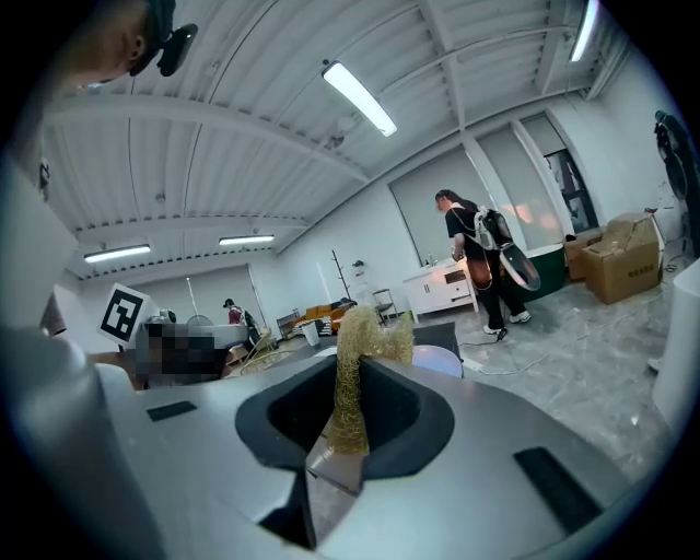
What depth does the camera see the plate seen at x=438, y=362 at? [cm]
33.6 centimetres

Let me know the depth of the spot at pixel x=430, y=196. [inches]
102.6 inches

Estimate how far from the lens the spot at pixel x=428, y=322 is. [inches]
91.8 inches

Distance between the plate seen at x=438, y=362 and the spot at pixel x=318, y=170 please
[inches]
115.5 inches

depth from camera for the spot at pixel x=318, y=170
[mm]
2415 millimetres

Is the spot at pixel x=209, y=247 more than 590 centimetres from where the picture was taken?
no

